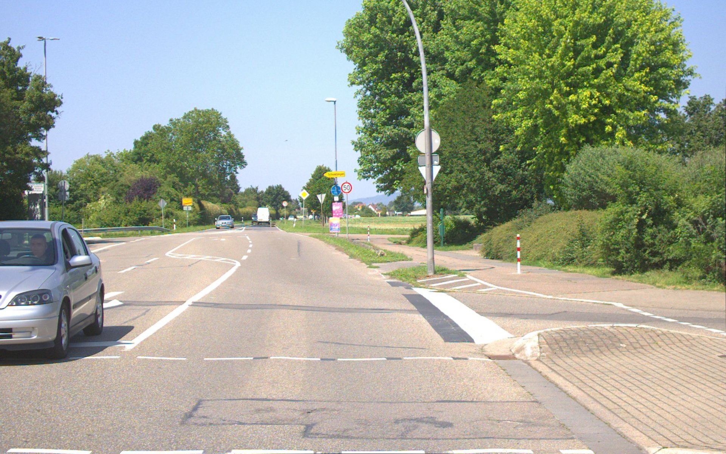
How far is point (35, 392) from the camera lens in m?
10.7

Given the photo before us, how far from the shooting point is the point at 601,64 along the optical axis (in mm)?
52328

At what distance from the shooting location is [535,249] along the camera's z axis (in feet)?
124

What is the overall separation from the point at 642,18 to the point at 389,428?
4631cm

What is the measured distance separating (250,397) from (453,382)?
76.7 inches

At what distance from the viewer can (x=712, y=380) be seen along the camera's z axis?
37.7 ft

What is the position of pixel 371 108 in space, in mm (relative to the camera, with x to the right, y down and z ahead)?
(613, -6167, 70397)

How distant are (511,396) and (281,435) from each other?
2661 millimetres

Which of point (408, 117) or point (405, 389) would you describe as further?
point (408, 117)

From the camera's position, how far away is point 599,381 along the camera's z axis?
11.6 m

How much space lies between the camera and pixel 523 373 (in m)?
12.2

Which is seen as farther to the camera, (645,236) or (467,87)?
(467,87)

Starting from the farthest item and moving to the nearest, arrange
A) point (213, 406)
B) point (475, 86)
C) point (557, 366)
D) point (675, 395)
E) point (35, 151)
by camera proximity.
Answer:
point (35, 151)
point (475, 86)
point (557, 366)
point (675, 395)
point (213, 406)

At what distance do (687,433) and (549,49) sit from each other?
4594 centimetres

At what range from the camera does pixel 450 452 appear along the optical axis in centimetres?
820

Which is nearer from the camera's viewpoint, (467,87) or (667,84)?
(667,84)

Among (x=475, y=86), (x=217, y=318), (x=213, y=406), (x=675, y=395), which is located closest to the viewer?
(x=213, y=406)

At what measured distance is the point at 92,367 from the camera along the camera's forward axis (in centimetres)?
1229

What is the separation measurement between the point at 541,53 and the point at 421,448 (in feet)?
155

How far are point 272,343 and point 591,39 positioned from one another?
40.6 metres

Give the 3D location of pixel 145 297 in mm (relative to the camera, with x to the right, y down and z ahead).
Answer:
(-3705, 1292, 22282)

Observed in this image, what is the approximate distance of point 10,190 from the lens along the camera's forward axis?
70.7 m

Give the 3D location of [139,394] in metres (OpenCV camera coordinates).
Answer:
(-1.81, 1.40, 10.62)
